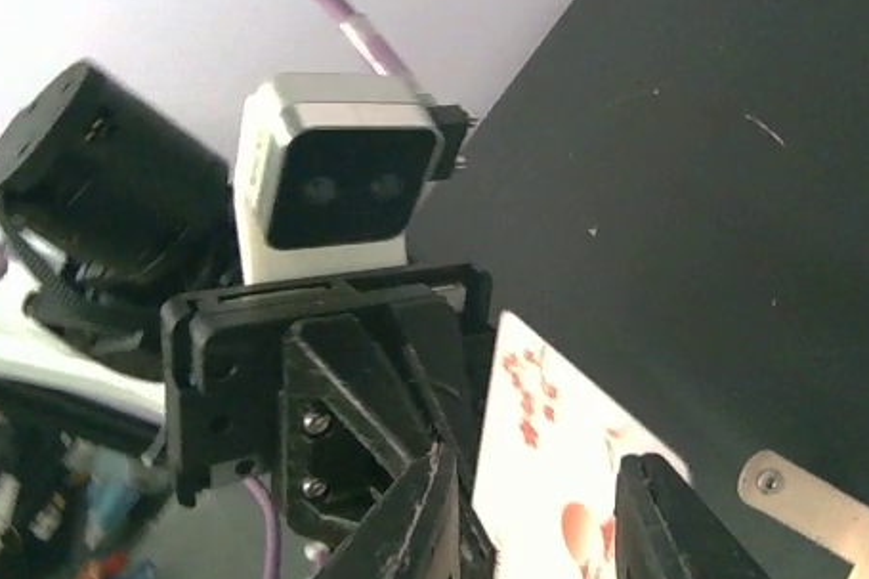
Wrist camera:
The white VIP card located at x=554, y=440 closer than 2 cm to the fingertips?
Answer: No.
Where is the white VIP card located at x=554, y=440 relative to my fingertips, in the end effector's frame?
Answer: Right: 0.4 cm / down: 2.6 cm / forward: 3.9 cm.
